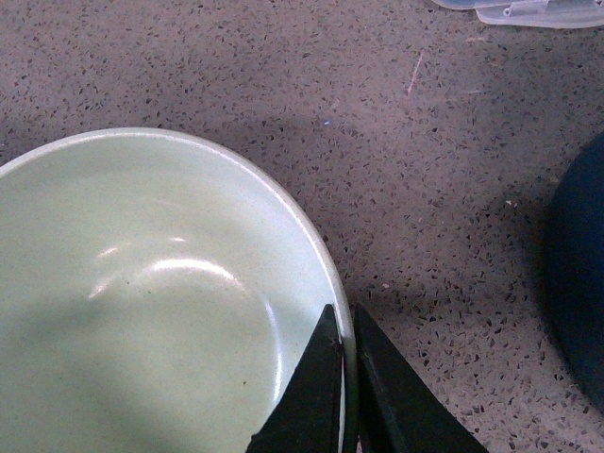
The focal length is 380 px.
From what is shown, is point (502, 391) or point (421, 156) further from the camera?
point (421, 156)

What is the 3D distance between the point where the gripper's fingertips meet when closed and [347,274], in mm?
45

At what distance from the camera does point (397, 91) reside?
164 millimetres

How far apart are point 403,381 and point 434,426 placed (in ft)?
0.035

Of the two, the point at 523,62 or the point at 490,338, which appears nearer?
the point at 490,338

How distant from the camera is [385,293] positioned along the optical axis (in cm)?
14.2

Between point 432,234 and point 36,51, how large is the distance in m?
0.200

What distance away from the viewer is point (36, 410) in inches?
4.89

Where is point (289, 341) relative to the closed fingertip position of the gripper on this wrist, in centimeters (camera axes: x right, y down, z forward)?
(-1.2, 1.6, 3.0)

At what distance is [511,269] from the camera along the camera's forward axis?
5.61 inches

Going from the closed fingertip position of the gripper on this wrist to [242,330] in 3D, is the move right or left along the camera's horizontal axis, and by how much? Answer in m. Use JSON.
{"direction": "left", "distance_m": 0.029}

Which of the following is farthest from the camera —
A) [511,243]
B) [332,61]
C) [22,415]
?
[332,61]

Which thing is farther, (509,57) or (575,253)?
(509,57)

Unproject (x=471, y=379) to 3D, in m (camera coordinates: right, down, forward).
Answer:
(0.060, 0.053, 0.133)

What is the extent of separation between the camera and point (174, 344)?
0.135m

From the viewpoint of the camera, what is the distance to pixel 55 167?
10.4cm

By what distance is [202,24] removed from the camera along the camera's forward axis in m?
0.177

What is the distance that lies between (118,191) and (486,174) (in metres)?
0.139

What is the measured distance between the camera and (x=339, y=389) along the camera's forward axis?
0.070m

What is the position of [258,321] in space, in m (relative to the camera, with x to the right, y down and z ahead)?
(-0.016, 0.032, 0.135)

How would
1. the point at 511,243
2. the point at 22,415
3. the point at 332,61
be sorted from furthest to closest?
the point at 332,61
the point at 511,243
the point at 22,415

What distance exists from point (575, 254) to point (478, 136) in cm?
5.8

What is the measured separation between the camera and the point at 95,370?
0.437 feet

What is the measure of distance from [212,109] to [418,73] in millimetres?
92

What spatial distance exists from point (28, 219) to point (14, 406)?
0.062 m

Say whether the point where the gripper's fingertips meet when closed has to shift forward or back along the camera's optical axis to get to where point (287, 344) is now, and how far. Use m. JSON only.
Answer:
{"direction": "forward", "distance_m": 0.030}

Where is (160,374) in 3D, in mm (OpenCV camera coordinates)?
(-50, 51, 133)
